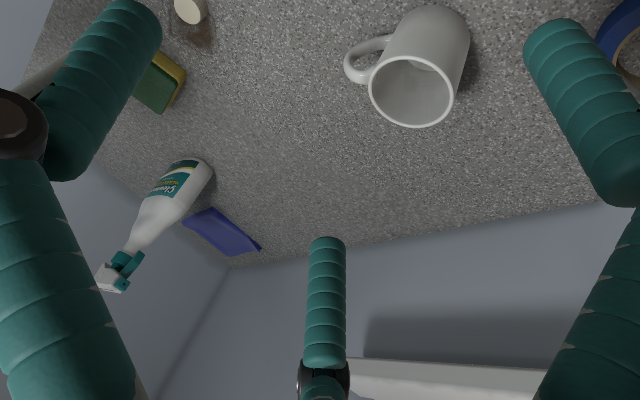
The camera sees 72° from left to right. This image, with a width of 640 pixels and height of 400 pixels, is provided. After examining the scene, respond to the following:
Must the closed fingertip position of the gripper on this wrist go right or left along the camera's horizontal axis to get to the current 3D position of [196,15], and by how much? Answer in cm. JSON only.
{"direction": "left", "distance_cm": 15.3}

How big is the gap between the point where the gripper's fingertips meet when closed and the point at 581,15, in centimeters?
37.1

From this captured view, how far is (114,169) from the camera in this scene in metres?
0.969

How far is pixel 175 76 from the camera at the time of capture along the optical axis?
620 mm

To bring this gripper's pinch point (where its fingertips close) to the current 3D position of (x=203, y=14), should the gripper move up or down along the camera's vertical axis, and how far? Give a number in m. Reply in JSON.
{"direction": "up", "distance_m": 0.202}

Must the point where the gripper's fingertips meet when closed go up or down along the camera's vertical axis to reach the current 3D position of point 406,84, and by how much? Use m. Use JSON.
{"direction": "up", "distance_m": 0.100}

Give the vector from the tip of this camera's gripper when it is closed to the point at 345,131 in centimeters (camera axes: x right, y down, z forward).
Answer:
(3.1, -7.3, 47.9)

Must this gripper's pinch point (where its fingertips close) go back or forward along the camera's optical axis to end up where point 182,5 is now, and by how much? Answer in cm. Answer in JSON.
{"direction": "forward", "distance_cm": 39.4}

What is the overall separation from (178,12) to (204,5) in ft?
0.114

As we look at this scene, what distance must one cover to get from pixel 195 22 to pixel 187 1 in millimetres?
26

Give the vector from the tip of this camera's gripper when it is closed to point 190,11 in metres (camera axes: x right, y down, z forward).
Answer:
(-0.160, -0.204, 0.396)

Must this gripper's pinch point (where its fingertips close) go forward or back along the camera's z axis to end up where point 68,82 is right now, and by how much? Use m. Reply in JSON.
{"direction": "back", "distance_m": 0.051}

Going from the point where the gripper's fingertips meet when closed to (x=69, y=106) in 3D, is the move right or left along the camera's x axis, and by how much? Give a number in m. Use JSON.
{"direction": "left", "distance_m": 0.047}

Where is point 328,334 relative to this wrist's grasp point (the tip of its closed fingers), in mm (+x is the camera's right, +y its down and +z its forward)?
(-2, 65, 12)

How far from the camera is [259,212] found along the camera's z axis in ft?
2.860

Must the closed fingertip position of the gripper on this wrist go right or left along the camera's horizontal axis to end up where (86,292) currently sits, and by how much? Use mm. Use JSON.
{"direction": "left", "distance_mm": 37}

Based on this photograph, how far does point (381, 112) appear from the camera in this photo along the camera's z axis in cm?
43.0

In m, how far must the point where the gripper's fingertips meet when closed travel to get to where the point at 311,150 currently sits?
0.540

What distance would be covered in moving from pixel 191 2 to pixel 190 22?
1.14 inches

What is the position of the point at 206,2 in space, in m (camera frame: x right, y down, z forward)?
(-0.137, -0.238, 0.528)
